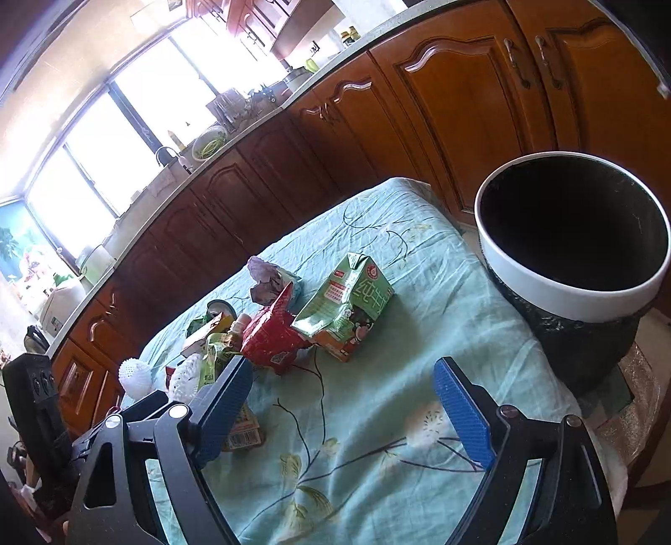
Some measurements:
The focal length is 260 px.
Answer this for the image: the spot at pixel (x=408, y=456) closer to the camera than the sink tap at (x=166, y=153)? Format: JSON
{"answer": true}

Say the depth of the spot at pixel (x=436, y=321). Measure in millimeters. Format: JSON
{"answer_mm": 186}

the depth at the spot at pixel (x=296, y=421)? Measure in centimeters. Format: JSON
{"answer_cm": 19.0}

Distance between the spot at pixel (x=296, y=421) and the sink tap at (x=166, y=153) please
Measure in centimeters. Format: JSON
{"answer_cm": 212.5}

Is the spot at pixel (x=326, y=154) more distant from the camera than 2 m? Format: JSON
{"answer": false}

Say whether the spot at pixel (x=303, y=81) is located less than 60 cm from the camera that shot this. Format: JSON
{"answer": false}

